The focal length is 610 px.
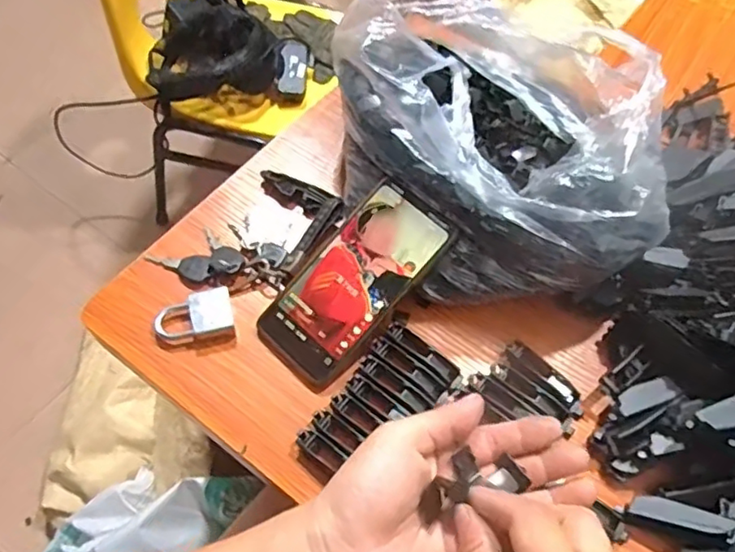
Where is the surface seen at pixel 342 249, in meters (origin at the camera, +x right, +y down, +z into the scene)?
(-0.020, -0.021, 0.487)

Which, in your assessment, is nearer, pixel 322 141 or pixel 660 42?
pixel 322 141

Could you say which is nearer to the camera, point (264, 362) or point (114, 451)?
point (264, 362)

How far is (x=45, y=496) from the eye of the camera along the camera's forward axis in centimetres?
92.3

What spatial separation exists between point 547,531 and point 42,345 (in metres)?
1.22

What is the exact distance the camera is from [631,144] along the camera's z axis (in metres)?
0.45

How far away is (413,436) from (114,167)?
129.0 centimetres

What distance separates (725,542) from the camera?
0.41 m

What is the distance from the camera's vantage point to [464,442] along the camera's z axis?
1.038 ft

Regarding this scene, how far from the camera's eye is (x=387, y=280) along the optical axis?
0.48 metres

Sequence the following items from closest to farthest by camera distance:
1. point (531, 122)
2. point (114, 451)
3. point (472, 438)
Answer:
point (472, 438) < point (531, 122) < point (114, 451)

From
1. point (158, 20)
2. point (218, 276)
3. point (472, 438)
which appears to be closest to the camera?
point (472, 438)

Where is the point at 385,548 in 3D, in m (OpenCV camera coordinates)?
(0.008, 0.125, 0.276)

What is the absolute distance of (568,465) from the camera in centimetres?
31.3

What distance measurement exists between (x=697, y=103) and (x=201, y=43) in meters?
0.75

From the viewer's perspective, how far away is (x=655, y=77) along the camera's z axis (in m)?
0.48

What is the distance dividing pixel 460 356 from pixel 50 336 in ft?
3.37

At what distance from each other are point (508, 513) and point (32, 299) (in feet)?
4.00

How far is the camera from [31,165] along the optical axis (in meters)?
1.29

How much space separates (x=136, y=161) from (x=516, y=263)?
1151 millimetres

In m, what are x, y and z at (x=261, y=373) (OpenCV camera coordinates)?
(-0.084, 0.077, 0.476)

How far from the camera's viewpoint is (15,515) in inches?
38.60

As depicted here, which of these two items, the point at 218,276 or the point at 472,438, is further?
the point at 218,276
